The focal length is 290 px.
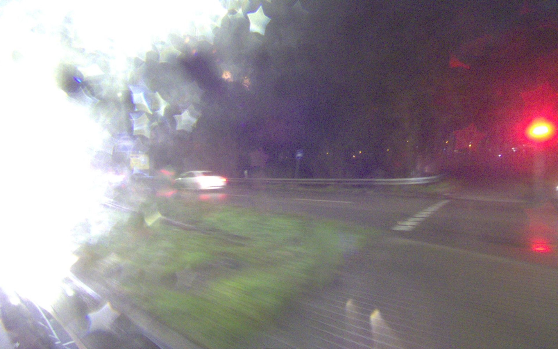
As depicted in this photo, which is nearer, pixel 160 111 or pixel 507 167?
pixel 160 111

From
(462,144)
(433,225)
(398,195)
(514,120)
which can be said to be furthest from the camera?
(462,144)

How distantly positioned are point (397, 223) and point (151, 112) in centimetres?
808

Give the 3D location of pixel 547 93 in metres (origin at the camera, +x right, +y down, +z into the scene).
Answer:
(18.30, -5.22, 19.43)

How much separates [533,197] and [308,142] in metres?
38.0

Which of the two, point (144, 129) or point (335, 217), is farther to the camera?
point (144, 129)

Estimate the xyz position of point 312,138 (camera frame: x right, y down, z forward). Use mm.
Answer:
(5566, -5015, 42468)

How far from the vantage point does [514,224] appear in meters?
6.50

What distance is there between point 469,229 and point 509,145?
93.9 ft

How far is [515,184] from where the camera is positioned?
1601 centimetres

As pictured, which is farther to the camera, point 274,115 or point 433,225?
point 274,115

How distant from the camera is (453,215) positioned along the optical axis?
771 cm

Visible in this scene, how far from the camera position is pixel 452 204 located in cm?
1054

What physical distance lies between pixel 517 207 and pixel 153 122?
11.9 metres

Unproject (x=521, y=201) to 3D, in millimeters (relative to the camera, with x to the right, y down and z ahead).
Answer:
(9663, 1055, 11361)

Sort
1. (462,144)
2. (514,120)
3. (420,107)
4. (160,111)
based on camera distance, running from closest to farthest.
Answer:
1. (160,111)
2. (420,107)
3. (514,120)
4. (462,144)

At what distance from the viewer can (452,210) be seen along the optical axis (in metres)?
8.57

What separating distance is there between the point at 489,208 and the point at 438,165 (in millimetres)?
18290

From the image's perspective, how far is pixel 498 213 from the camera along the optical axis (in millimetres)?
7955

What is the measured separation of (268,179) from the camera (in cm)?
2356

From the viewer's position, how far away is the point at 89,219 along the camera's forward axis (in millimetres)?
8127

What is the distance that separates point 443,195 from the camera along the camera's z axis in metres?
13.4

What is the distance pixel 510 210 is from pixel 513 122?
2067 cm
